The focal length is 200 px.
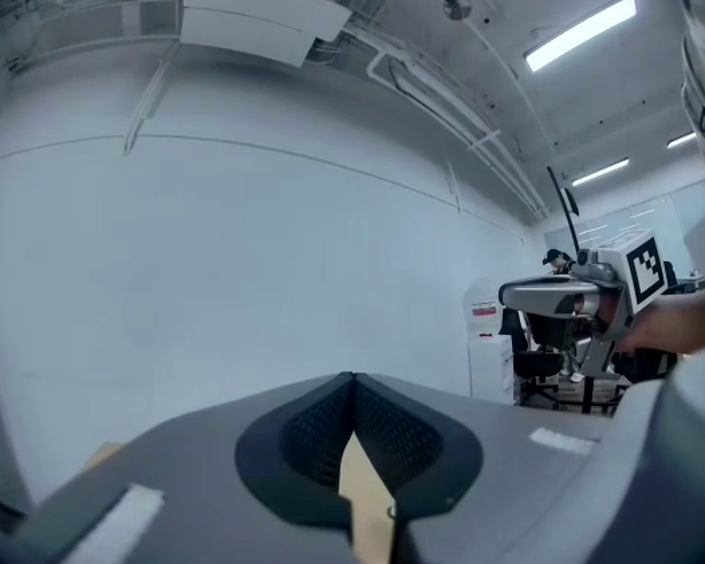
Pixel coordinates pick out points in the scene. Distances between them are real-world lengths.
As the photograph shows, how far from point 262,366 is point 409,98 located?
1.998m

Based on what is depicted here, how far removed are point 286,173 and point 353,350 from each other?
3.246ft

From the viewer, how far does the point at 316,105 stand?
3.873 feet

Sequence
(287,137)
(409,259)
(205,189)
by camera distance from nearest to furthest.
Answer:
(205,189)
(287,137)
(409,259)

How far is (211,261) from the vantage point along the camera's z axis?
2.358 feet

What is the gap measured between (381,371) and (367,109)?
6.843 ft

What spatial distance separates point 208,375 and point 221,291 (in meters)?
0.336

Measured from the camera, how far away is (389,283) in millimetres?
1190

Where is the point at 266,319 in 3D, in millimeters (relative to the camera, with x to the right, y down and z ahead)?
(-361, 158, 797)

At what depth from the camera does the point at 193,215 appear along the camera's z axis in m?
0.702

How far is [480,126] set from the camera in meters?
1.482

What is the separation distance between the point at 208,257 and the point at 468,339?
1.862 meters

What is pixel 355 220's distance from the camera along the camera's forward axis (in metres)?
1.148

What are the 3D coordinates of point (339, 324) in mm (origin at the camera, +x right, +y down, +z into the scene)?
(-62, 210, 969)

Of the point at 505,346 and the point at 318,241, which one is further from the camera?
the point at 505,346

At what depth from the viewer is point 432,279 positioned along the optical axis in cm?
141.7

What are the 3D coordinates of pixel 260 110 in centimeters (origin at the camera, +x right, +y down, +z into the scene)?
(-55.9, -105.3, 94.4)

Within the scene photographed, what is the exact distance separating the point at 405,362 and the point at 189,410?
1097 mm

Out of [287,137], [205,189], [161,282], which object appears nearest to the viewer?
[161,282]

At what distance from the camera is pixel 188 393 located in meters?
0.579

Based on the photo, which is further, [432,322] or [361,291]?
[432,322]

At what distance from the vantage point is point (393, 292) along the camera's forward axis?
119.3 cm
